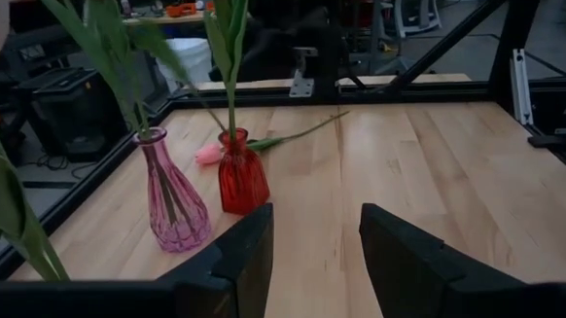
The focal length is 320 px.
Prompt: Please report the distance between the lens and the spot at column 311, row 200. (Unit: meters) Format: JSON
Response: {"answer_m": 0.441}

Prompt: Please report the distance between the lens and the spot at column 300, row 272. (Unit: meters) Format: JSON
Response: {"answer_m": 0.344}

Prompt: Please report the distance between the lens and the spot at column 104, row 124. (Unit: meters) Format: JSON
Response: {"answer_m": 2.234}

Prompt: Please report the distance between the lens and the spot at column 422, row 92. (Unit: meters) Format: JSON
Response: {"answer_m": 0.675}

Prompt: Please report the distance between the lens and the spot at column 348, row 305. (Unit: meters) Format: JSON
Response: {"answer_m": 0.306}

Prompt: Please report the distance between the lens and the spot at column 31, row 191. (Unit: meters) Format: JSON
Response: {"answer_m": 1.956}

